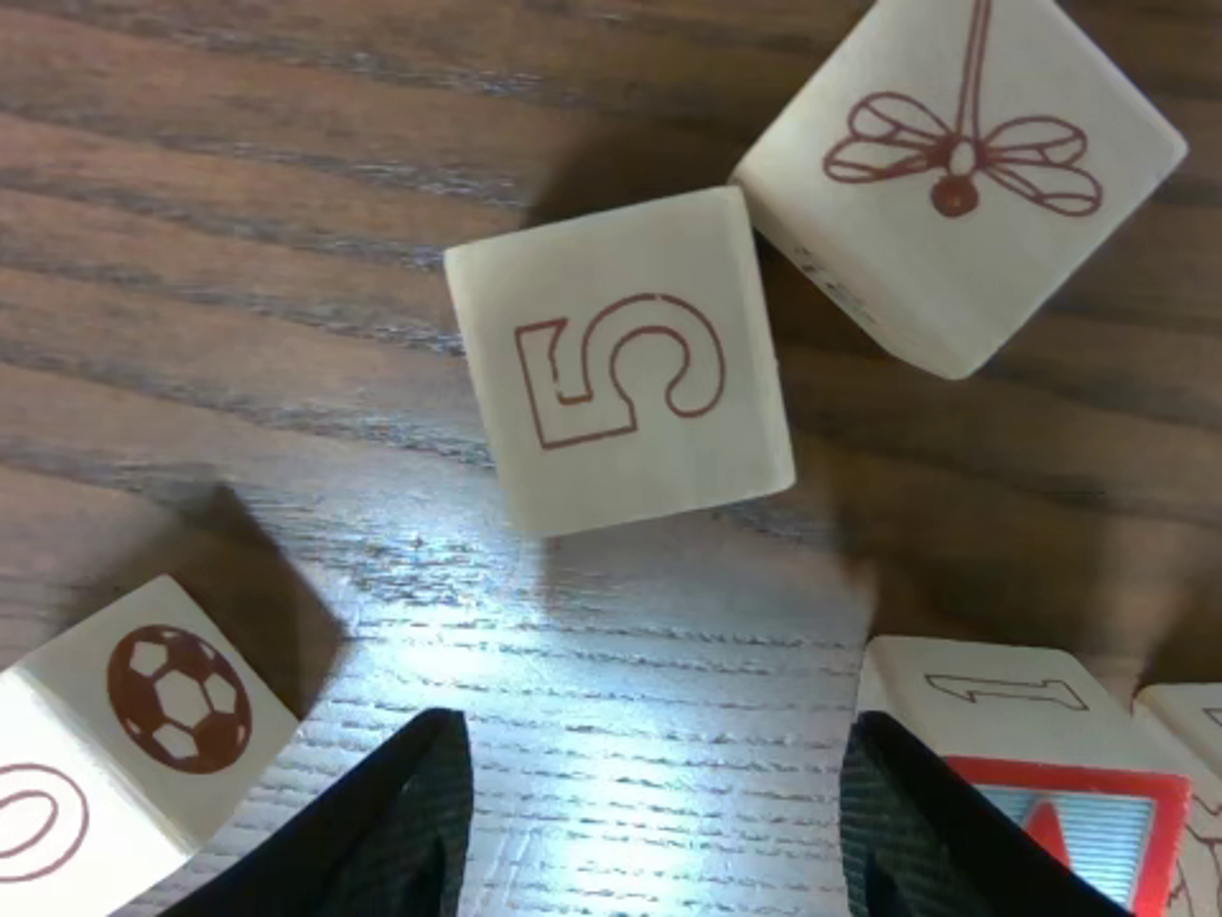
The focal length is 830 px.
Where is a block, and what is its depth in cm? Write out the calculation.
Position in the image: (966, 149)
Opposite edges: (838, 49), (1067, 274)
Size in pixels = sqrt((1067 - 838)^2 + (274 - 49)^2) = 321 px
True size ≈ 3.0 cm
Distance from the camera = focal length * true size / size in pixels = 830 * 3.0 / 321 = 7.8 cm
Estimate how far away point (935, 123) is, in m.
0.074
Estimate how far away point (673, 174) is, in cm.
10.4
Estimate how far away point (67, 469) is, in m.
0.116
